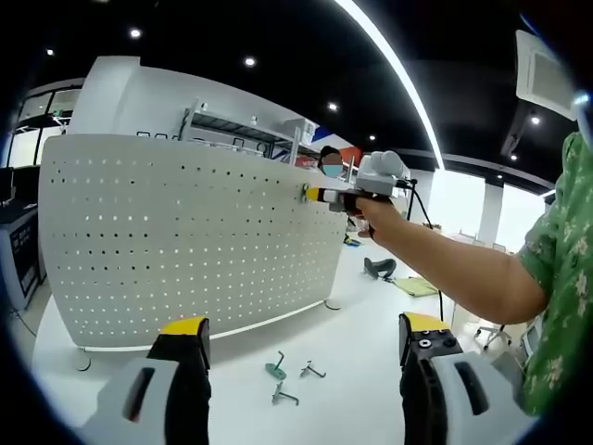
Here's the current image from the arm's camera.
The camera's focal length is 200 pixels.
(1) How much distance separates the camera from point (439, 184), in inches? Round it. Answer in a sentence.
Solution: Looking through the camera, point (439, 184) is about 180 in away.
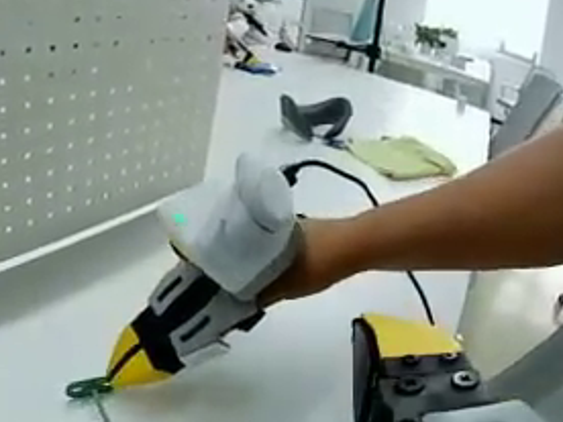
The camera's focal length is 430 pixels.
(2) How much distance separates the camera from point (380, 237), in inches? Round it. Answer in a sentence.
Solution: Looking through the camera, point (380, 237) is about 12 in away.
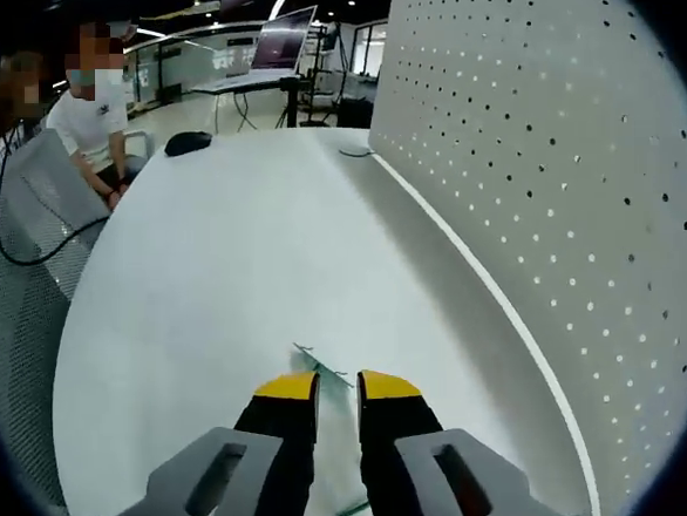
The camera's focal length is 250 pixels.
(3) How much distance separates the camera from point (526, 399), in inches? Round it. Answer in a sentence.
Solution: Looking through the camera, point (526, 399) is about 5 in away.
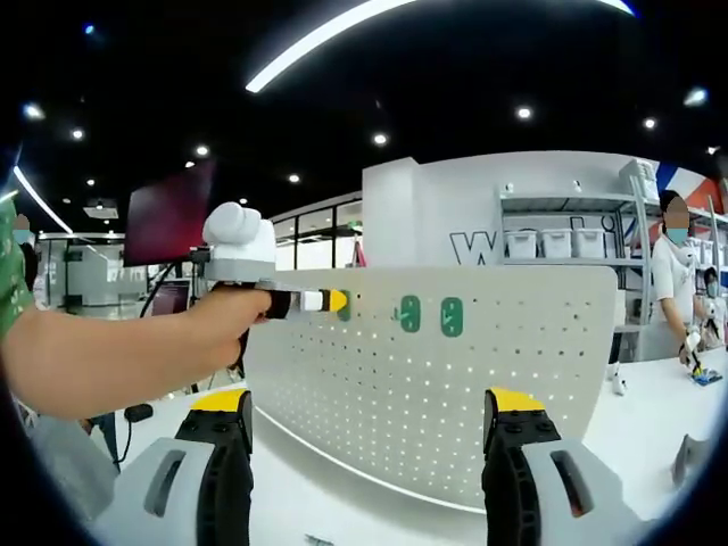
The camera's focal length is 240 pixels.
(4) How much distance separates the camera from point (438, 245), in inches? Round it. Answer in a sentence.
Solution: Looking through the camera, point (438, 245) is about 106 in away.
